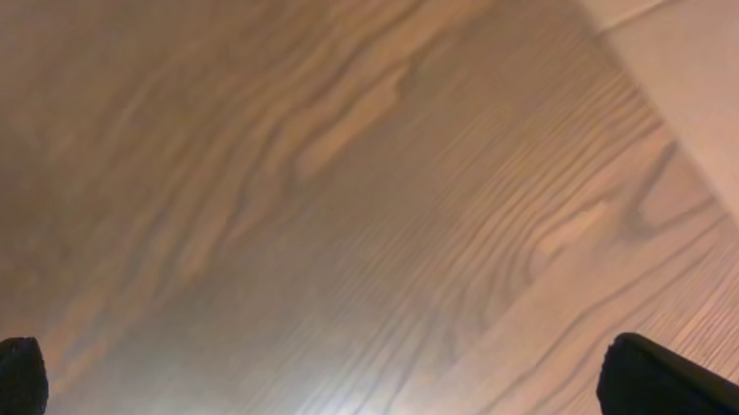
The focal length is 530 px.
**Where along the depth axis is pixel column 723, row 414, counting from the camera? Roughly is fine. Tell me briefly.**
I'd say 3 in.

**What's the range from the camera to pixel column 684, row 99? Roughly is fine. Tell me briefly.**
Close to 17 in.

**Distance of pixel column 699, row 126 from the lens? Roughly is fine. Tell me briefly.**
That's 17 in.

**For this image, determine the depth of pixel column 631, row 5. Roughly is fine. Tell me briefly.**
The depth is 16 in.

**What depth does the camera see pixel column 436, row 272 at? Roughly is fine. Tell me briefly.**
The camera is 16 in from pixel column 436, row 272.

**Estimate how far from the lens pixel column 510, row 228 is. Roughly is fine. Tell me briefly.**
I'd estimate 17 in.

